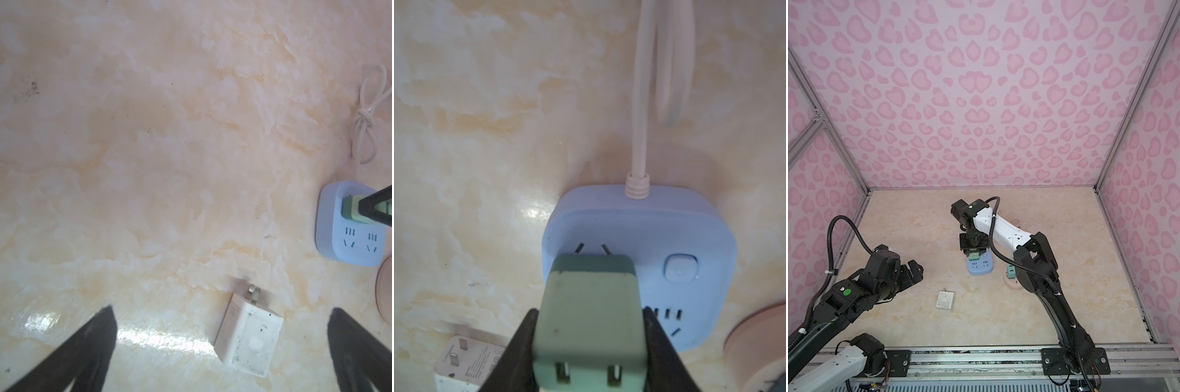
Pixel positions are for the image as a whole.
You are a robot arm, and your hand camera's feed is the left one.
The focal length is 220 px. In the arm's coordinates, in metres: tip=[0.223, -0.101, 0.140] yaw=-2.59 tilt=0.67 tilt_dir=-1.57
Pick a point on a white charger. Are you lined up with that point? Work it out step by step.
White charger: at (249, 335)
Where the gripper would land, going straight down: (164, 263)
Error right in the image ≈ 0.077 m
Error up in the image ≈ -0.065 m
Image right, in the arm's axes = (cos(yaw), sin(yaw)) = (cos(-2.59), sin(-2.59)) = (-0.852, -0.524)
Image up, in the arm's axes = (-sin(yaw), cos(yaw)) = (0.524, -0.852)
Move = error right × image right + error up × image up = 0.077 × (-0.852, -0.524) + (-0.065) × (0.524, -0.852) = (-0.100, 0.015) m
Goal = tip + move = (0.223, -0.101) + (-0.100, 0.015) = (0.123, -0.086) m
Length of the move = √((-0.100)² + 0.015²) = 0.101 m
Lined up (within 0.02 m)? 0.101 ≥ 0.02, so no
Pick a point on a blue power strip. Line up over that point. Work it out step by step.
Blue power strip: at (352, 247)
Where the gripper would land, going straight down: (164, 263)
Error right in the image ≈ 0.225 m
Error up in the image ≈ 0.006 m
Image right, in the arm's axes = (cos(yaw), sin(yaw)) = (cos(-2.59), sin(-2.59)) = (-0.852, -0.524)
Image up, in the arm's axes = (-sin(yaw), cos(yaw)) = (0.524, -0.852)
Move = error right × image right + error up × image up = 0.225 × (-0.852, -0.524) + 0.006 × (0.524, -0.852) = (-0.189, -0.123) m
Goal = tip + move = (0.223, -0.101) + (-0.189, -0.123) = (0.034, -0.224) m
Length of the move = √((-0.189)² + (-0.123)²) = 0.225 m
Lined up before the move (within 0.02 m)? 0.225 ≥ 0.02, so no
